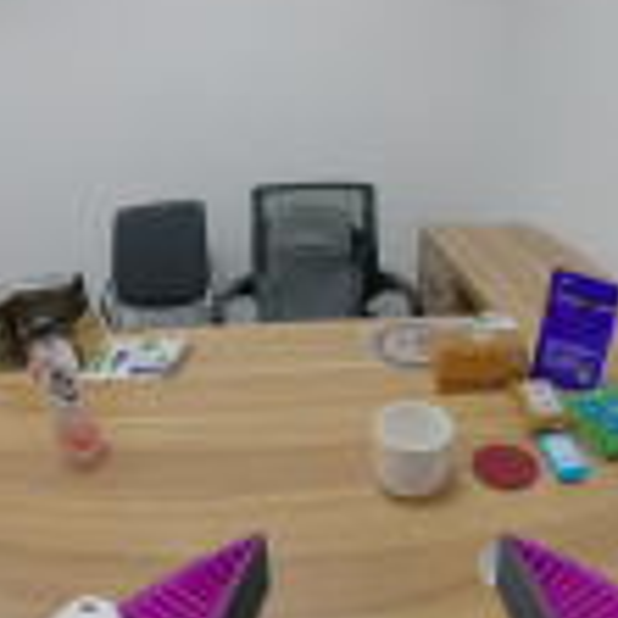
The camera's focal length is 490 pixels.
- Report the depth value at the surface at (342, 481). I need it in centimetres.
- 57.3 centimetres
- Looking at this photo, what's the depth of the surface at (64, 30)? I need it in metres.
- 1.624 metres
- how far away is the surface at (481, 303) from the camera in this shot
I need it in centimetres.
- 108.9 centimetres
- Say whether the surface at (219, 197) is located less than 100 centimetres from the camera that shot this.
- no
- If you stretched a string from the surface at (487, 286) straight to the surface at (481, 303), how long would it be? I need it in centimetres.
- 8.0 centimetres
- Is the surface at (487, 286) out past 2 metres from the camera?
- no
